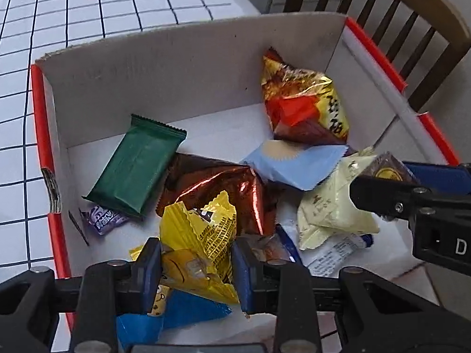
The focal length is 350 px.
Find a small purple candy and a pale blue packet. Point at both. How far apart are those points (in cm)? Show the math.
Small purple candy: at (104, 218), depth ≈ 26.5 cm
Pale blue packet: at (294, 162), depth ≈ 27.2 cm
Gap in the image plane ≈ 15.6 cm
Depth gap = 27.2 - 26.5 = 0.7 cm
Total distance = sqrt(gap in the image plane^2 + depth gap^2) = sqrt(15.6^2 + 0.7^2) = 15.6 cm
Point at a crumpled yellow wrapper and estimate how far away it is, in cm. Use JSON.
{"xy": [200, 239], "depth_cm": 13.4}
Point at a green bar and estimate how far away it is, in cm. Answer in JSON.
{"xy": [137, 171], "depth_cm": 27.9}
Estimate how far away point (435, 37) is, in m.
0.65
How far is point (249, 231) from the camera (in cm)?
23.3
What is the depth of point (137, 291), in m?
0.10
